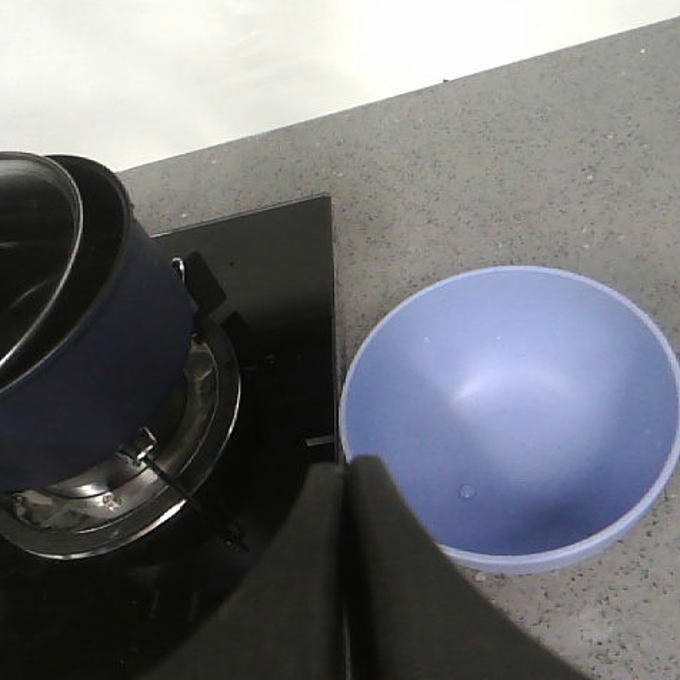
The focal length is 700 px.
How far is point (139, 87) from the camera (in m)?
0.566
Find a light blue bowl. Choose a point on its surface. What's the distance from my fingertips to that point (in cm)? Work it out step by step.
Where the fingertips would meet: at (352, 512), depth ≈ 11.7 cm
Light blue bowl: at (516, 395), depth ≈ 37.1 cm
Forward = object depth - fingertip depth = 37.1 - 11.7 = 25.4 cm
Right of the fingertips ≈ 8.8 cm
Down from the fingertips ≈ 0.7 cm
Total distance = sqrt(forward^2 + right^2 + down^2) = sqrt(25.4^2 + 8.8^2 + 0.7^2) = 26.9 cm
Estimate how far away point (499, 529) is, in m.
0.342
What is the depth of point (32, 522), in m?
0.416
